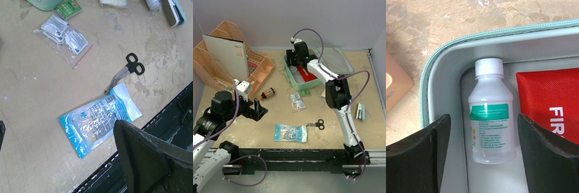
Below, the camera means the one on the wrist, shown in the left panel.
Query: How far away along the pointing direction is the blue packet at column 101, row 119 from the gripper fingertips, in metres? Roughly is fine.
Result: Estimated 0.14 m.
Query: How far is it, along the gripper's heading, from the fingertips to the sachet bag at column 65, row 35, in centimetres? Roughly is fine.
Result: Still 30 cm.
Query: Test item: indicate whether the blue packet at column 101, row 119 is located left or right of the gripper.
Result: Looks like right.
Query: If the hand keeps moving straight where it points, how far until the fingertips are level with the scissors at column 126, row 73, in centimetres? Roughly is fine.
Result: Close to 26 cm.
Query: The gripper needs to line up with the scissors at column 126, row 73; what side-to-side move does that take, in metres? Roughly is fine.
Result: Something like 0.15 m right.
